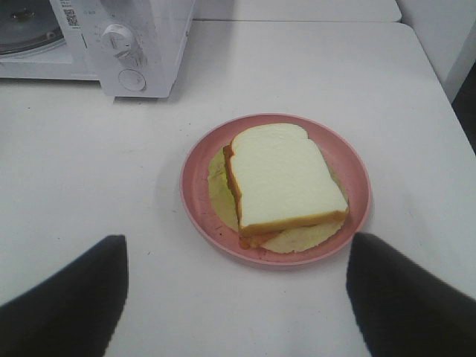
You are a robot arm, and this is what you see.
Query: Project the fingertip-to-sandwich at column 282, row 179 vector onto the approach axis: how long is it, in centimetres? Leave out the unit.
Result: 25.1
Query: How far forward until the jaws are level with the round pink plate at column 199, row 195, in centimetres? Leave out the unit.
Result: 28.4
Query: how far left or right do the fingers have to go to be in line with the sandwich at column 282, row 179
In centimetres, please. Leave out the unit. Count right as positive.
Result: 5.2
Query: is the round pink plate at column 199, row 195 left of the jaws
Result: yes
